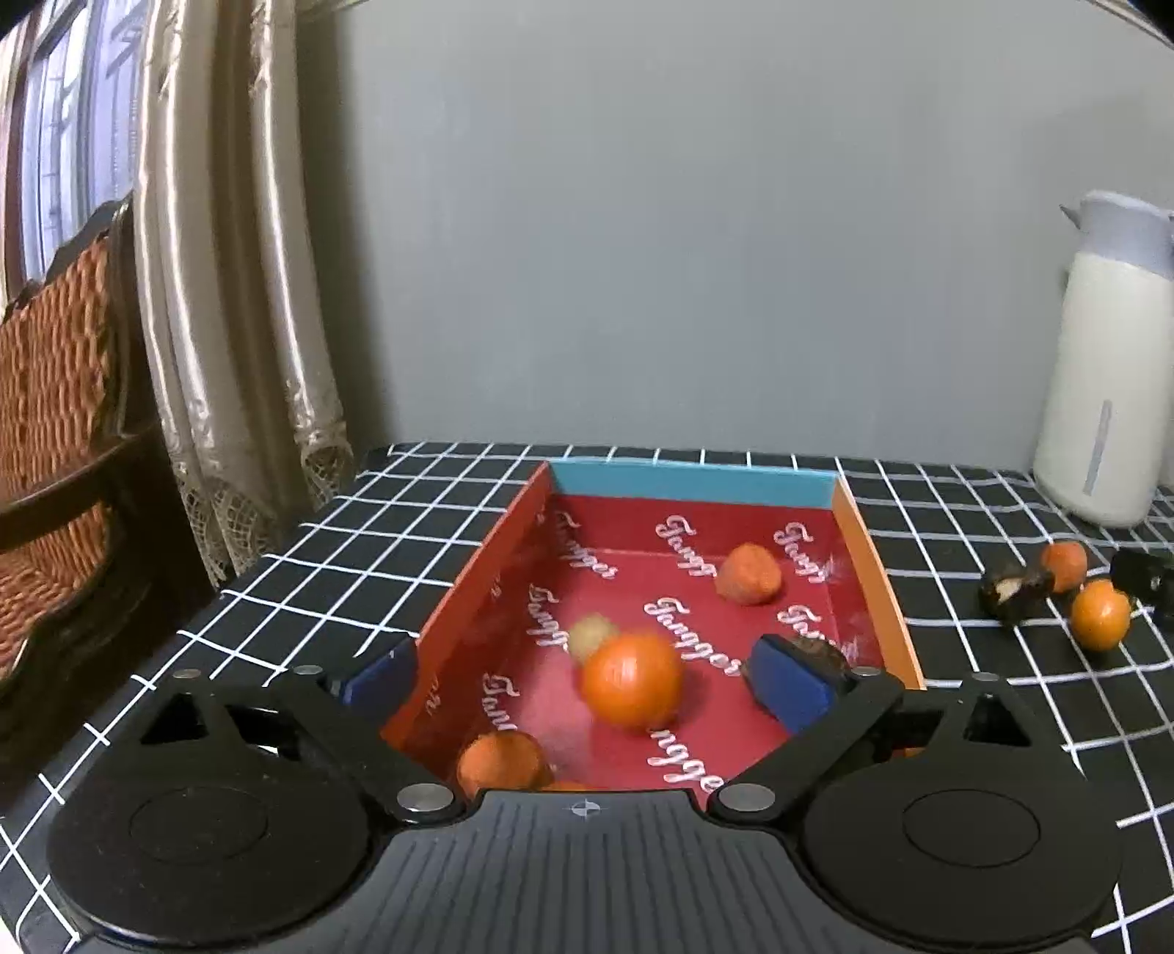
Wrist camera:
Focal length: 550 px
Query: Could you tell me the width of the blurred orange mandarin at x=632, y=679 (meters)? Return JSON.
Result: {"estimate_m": 0.040}
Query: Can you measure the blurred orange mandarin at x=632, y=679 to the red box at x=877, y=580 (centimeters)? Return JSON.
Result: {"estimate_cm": 10.5}
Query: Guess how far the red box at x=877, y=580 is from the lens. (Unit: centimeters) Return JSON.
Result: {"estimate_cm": 19.5}
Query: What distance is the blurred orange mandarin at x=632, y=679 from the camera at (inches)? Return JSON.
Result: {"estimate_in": 7.4}
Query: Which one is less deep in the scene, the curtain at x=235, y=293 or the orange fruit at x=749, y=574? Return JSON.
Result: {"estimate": "orange fruit"}
